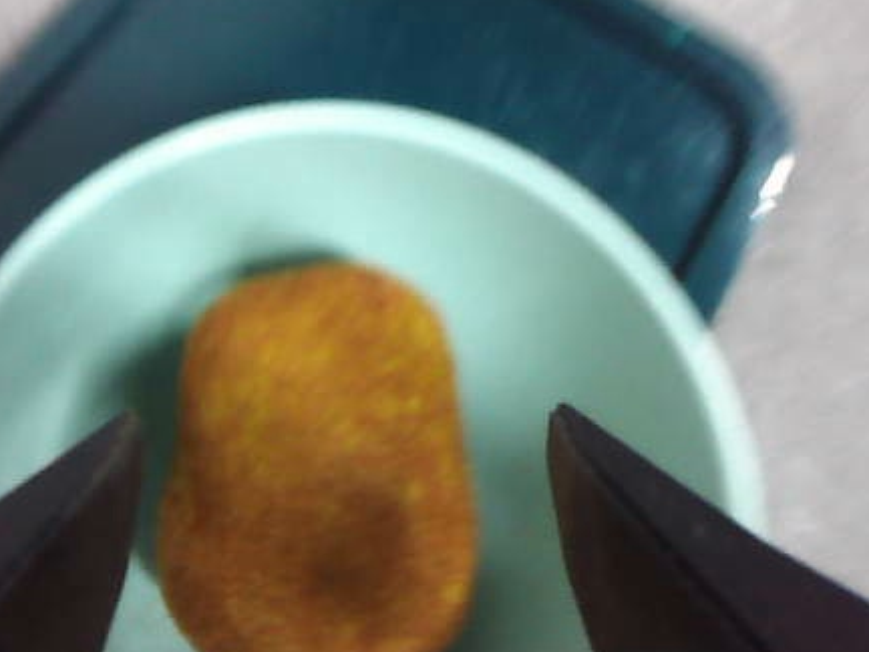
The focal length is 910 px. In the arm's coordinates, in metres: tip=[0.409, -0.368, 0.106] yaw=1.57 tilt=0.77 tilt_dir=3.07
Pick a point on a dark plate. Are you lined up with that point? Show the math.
Dark plate: at (455, 15)
Going straight down, the gripper lands at: (345, 464)
Offset right in the image ≈ 0.031 m
Offset up in the image ≈ 0.118 m
Image right, in the arm's axes = (cos(yaw), sin(yaw)) = (cos(1.57), sin(1.57)) = (0.001, 1.000)
Image up, in the arm's axes = (-sin(yaw), cos(yaw)) = (-1.000, 0.001)
Move = offset right * image right + offset up * image up = 0.031 * (0.001, 1.000) + 0.118 * (-1.000, 0.001) = (-0.118, 0.031) m
Goal = tip + move = (0.409, -0.368) + (-0.118, 0.031) = (0.291, -0.337) m
Length of the move = sqrt((-0.118)^2 + 0.031^2) = 0.122 m
Lined up (within 0.02 m)? 0.122 >= 0.02, so no
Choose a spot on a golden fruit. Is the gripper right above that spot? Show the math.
Golden fruit: at (318, 498)
Going straight down, the gripper lands at: (345, 464)
Offset right in the image ≈ -0.005 m
Offset up in the image ≈ -0.005 m
Image right, in the arm's axes = (cos(yaw), sin(yaw)) = (cos(1.57), sin(1.57)) = (0.001, 1.000)
Image up, in the arm's axes = (-sin(yaw), cos(yaw)) = (-1.000, 0.001)
Move = offset right * image right + offset up * image up = -0.005 * (0.001, 1.000) + (-0.005) * (-1.000, 0.001) = (0.005, -0.005) m
Goal = tip + move = (0.409, -0.368) + (0.005, -0.005) = (0.414, -0.373) m
Length of the move = sqrt(0.005^2 + (-0.005)^2) = 0.007 m
Lined up (within 0.02 m)? 0.007 < 0.02, so yes
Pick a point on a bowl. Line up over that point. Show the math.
Bowl: at (616, 316)
Going straight down, the gripper lands at: (345, 464)
Offset right in the image ≈ 0.045 m
Offset up in the image ≈ 0.024 m
Image right, in the arm's axes = (cos(yaw), sin(yaw)) = (cos(1.57), sin(1.57)) = (0.001, 1.000)
Image up, in the arm's axes = (-sin(yaw), cos(yaw)) = (-1.000, 0.001)
Move = offset right * image right + offset up * image up = 0.045 * (0.001, 1.000) + 0.024 * (-1.000, 0.001) = (-0.024, 0.045) m
Goal = tip + move = (0.409, -0.368) + (-0.024, 0.045) = (0.385, -0.323) m
Length of the move = sqrt((-0.024)^2 + 0.045^2) = 0.051 m
Lined up to begin with (within 0.02 m)? 0.051 >= 0.02, so no
